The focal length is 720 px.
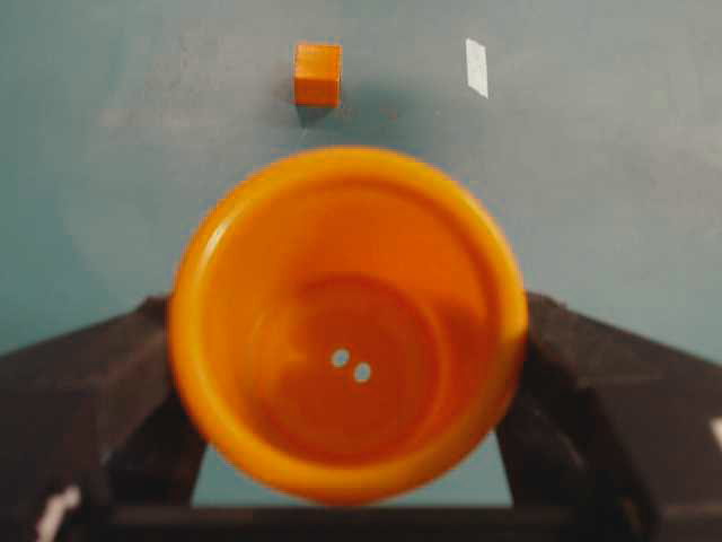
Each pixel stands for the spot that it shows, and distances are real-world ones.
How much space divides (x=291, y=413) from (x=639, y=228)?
308mm

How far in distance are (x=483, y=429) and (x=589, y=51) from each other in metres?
0.391

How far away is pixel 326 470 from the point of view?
110mm

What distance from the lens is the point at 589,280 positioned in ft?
1.262

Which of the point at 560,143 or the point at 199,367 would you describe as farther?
the point at 560,143

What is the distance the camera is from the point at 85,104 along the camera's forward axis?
16.48 inches

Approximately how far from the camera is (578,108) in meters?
0.428

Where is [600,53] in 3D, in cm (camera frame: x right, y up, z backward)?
(15.7, 13.2, -44.4)

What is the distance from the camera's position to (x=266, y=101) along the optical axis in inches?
16.66

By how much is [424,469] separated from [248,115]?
0.339 metres

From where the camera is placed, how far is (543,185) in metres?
0.407

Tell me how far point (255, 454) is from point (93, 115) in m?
0.354

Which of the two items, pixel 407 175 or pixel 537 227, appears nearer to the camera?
pixel 407 175

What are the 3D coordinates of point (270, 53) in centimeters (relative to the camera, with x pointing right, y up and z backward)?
(-4.7, 12.9, -43.6)

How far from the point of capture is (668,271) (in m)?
0.389

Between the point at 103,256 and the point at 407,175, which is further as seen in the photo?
the point at 103,256

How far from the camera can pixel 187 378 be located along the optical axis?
11.2 centimetres

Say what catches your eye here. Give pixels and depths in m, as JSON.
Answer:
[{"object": "orange cup", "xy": [348, 322], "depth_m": 0.155}]
